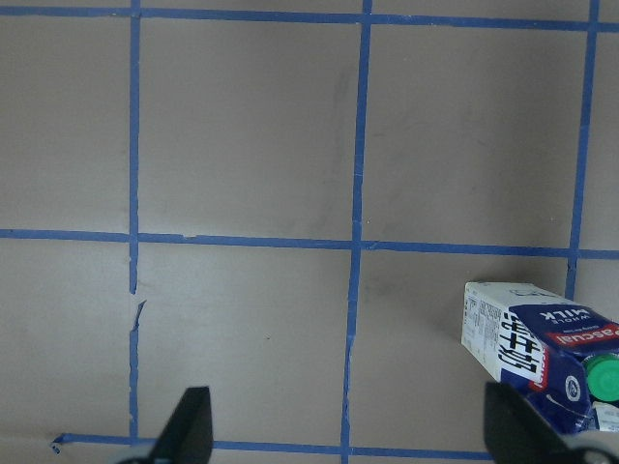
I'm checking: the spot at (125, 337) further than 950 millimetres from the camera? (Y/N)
N

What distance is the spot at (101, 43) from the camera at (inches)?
Maybe 19 inches.

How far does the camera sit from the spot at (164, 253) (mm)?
Close to 496 millimetres.

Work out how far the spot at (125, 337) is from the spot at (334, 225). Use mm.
I'd say 269 millimetres.

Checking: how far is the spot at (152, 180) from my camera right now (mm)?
Estimated at 488 millimetres.

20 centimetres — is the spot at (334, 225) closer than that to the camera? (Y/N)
N

